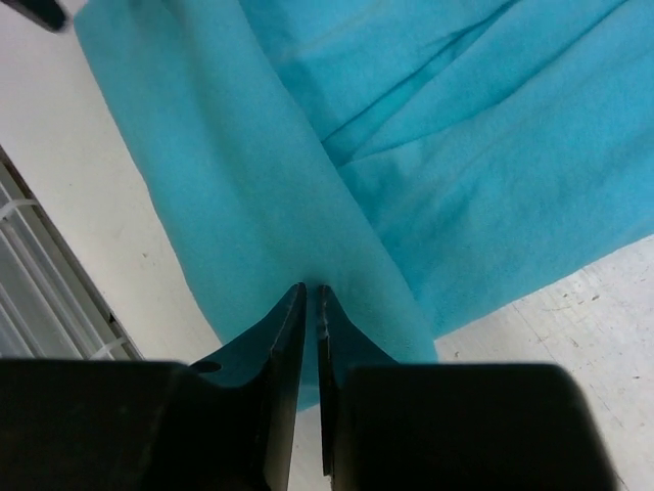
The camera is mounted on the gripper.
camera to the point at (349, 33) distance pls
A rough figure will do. ~6 in
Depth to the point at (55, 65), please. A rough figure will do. ~8 in
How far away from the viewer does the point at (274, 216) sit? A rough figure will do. ~6 in
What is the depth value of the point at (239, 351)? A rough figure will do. ~3 in
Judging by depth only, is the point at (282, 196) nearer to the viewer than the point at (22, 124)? yep
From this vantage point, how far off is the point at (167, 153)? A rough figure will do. ~7 in
